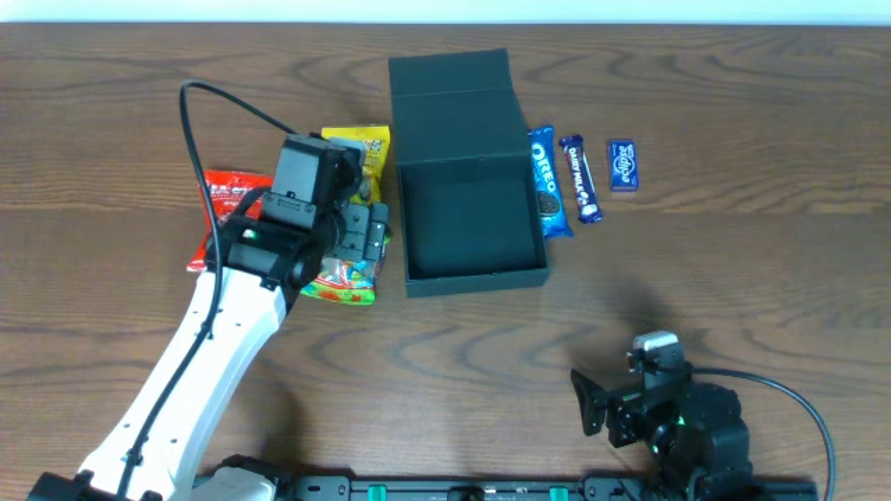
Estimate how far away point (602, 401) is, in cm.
71.6
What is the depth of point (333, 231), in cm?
64.2
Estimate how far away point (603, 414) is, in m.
0.73
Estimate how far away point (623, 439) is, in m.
0.73
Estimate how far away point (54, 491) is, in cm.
39.2
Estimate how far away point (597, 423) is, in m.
0.73
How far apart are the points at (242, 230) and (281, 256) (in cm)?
4.3
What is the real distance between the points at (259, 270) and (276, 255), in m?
0.02
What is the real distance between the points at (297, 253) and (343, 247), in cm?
17.5
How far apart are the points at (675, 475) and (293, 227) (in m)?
0.46
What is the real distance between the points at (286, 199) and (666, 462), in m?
0.47
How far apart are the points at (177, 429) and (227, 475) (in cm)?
25.0
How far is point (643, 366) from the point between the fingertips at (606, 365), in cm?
5.0
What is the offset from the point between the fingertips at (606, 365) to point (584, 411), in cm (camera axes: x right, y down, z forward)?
-3.9, 4.6, -4.8
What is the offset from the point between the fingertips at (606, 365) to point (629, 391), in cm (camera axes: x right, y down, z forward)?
0.3, 1.3, -9.2
